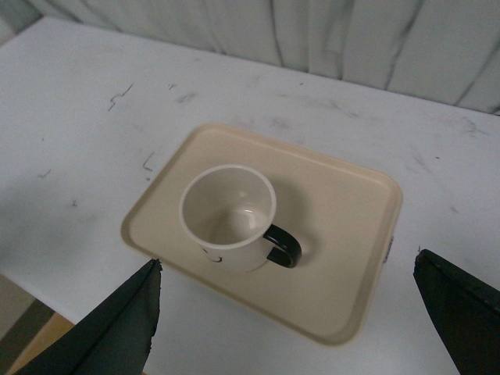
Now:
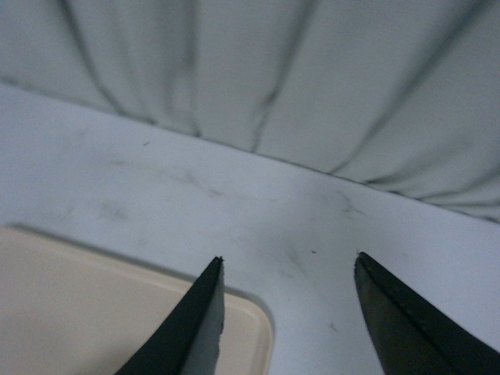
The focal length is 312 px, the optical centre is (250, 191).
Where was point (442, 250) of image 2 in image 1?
out of view
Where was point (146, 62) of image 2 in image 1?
[315, 15]
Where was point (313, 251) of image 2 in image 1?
[437, 157]
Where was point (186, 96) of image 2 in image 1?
[338, 41]
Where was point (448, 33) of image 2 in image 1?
out of view
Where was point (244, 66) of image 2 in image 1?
[391, 3]
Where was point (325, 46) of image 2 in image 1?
out of view
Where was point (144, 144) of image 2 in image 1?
[300, 84]
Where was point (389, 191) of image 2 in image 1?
out of view
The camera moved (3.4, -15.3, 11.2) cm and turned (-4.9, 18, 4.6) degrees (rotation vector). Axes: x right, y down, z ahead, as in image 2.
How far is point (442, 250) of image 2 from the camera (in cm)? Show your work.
Same point in image 1: out of view, so can't triangulate
Estimated depth ≈ 33.9 cm
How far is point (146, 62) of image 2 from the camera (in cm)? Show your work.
Same point in image 1: (315, 15)
Lens distortion: small
Without the rotation = (315, 15) rotated by (4.9, -18, -4.6) degrees = (201, -21)
Disparity in y = -21 - 62 = -83 px
Pixels from centre = -21 - 191 = -212 px
Depth = (focal length * move down - pixels from centre * move ahead) / disparity = (312 * (-15.3) - (-212) * 11.2) / (-83) = (-4773.6 - (-2374.4)) / (-83) = -2399.2 / (-83) = 28.9 cm
